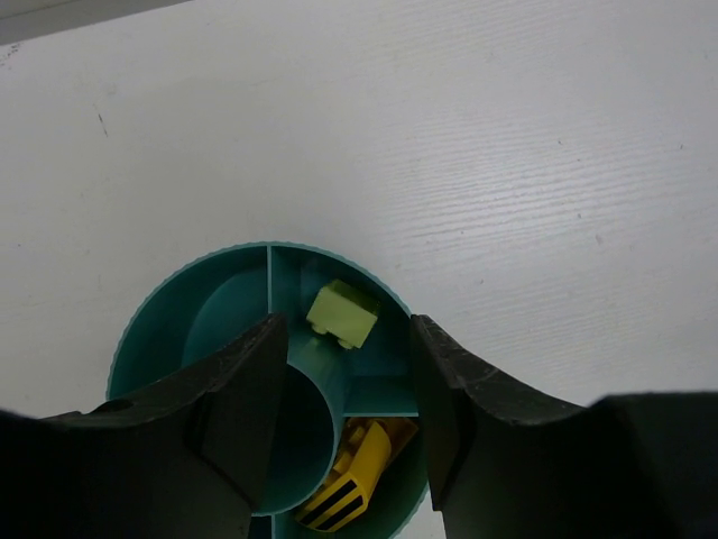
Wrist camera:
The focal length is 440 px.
Next, the distance between the spot at <546, 147> and the spot at <498, 451>.
Options: 20.3 inches | 10.5 inches | 5.4 inches

10.5 inches

Check if the spot at <546, 147> is closer to camera than the spot at <498, 451>.
Options: No | Yes

No

The spot at <5, 212> farther than the spot at <353, 322> by?
Options: 0.9 inches | 3.4 inches | 1.8 inches | 6.7 inches

3.4 inches

camera to the spot at <226, 56> distance pls
Options: 11.2 inches | 51.5 inches | 24.0 inches | 5.2 inches

11.2 inches

camera to the spot at <49, 142> distance pls
Options: 18.9 inches | 11.4 inches

11.4 inches

